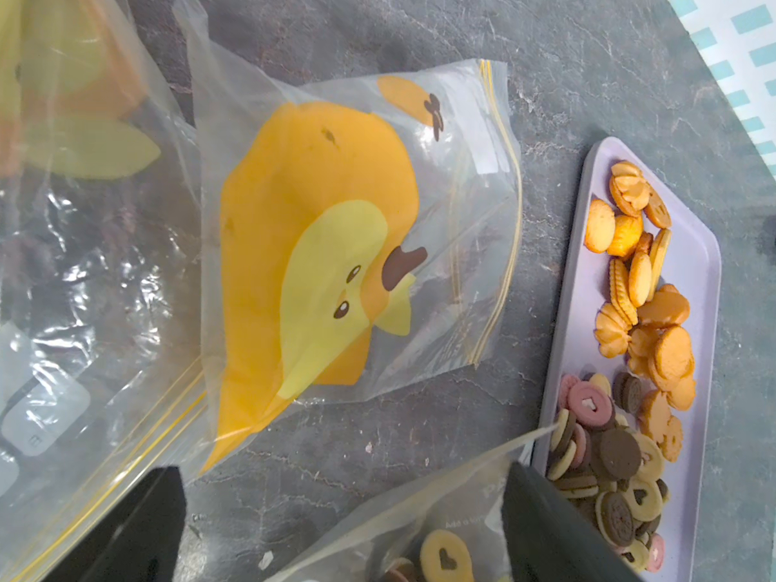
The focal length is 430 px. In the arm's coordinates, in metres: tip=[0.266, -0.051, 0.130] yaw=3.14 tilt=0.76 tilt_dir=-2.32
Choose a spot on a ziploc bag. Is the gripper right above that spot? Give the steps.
Ziploc bag: pixel (361, 178)
Spot straight below the gripper: (254, 427)
Gap right in the image ≈ 0.025 m
Gap up in the image ≈ 0.072 m
Image right, in the arm's axes = (cos(yaw), sin(yaw)) = (cos(3.14), sin(3.14)) = (-1.000, 0.002)
Image up, in the arm's axes = (-sin(yaw), cos(yaw)) = (-0.002, -1.000)
Move = gap right × image right + gap up × image up = 0.025 × (-1.000, 0.002) + 0.072 × (-0.002, -1.000) = (-0.025, -0.072) m
Target = tip + move = (0.266, -0.051) + (-0.025, -0.072) = (0.241, -0.123) m
Distance to move = √((-0.025)² + (-0.072)²) = 0.076 m
Lined up (within 0.02 m)? 0.076 ≥ 0.02, so no
